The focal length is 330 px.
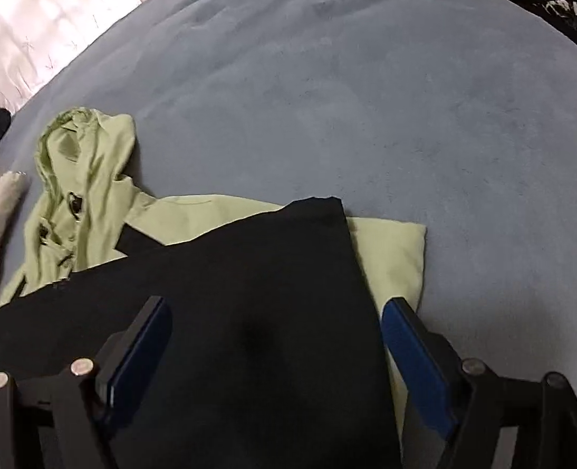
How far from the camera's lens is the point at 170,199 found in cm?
27.0

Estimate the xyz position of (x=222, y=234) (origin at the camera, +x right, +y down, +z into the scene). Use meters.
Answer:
(-0.043, 0.000, 0.207)

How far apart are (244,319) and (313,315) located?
37 millimetres

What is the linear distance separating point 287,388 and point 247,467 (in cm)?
4.7

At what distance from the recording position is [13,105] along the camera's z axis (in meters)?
1.00

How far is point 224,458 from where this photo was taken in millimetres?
130

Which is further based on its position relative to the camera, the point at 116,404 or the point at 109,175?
the point at 109,175

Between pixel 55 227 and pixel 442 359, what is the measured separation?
43.1 cm

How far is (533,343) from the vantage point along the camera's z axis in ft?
0.40

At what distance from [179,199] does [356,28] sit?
0.26 meters

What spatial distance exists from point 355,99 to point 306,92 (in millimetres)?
51

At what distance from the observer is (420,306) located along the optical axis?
0.16m

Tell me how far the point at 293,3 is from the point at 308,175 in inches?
12.42

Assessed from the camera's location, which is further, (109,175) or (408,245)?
(109,175)

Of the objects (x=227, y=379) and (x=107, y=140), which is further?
(x=107, y=140)

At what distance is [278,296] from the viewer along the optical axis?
174mm

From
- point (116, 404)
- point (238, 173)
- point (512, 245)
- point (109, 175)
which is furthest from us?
point (109, 175)

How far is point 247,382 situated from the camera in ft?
0.50

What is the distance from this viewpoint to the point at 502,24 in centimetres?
22.2

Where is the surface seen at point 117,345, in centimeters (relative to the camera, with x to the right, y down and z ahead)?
(-4.9, 3.3, 8.1)

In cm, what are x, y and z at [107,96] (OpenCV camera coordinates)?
(-32.3, -24.1, 47.3)

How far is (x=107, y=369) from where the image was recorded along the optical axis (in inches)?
2.73

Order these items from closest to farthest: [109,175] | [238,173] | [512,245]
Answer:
[512,245] → [238,173] → [109,175]
